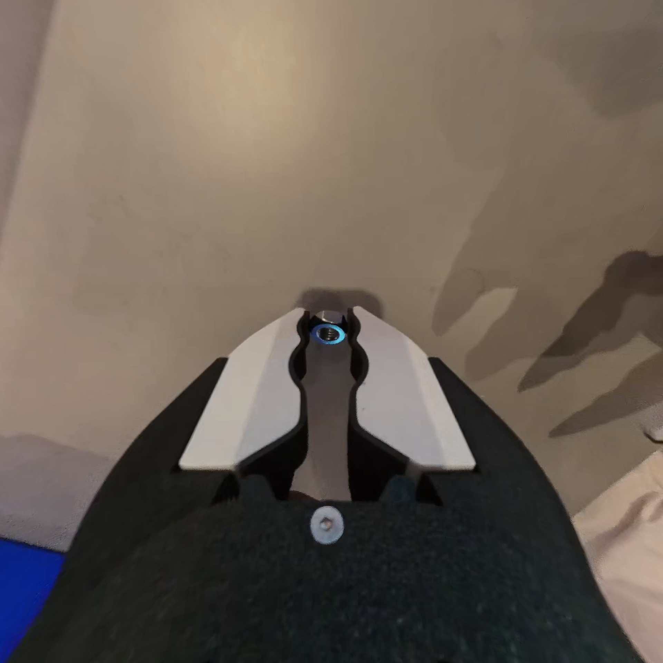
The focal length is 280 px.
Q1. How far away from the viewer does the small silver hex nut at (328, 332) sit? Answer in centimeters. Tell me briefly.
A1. It's 13.8cm away.

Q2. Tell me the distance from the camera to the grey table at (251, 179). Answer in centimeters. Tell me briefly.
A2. About 12.4cm.

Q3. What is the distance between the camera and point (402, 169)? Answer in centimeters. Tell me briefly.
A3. It's 12.9cm away.

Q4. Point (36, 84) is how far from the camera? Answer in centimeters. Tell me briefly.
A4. 10.4cm, roughly.

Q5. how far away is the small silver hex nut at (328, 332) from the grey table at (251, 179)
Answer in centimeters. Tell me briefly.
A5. About 7.7cm.

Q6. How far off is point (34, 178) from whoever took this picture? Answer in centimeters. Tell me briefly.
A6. Around 11.5cm.

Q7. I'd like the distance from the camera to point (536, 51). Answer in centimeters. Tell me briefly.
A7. Its depth is about 11.7cm.

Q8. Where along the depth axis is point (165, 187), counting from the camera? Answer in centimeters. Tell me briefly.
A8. Point (165, 187) sits about 12.1cm away.

